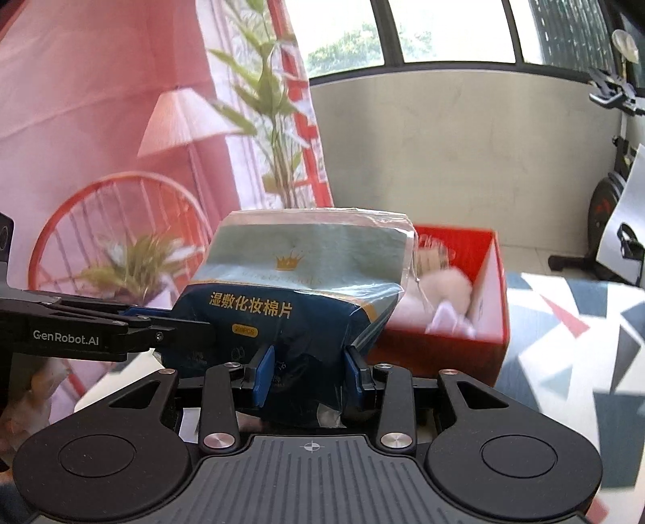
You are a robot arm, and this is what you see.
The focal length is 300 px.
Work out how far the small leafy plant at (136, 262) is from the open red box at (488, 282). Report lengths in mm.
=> Around 579 mm
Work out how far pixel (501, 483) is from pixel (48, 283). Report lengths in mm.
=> Around 561 mm
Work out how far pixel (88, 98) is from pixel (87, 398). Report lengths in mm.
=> Around 533 mm
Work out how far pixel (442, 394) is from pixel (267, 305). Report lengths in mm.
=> Around 97 mm
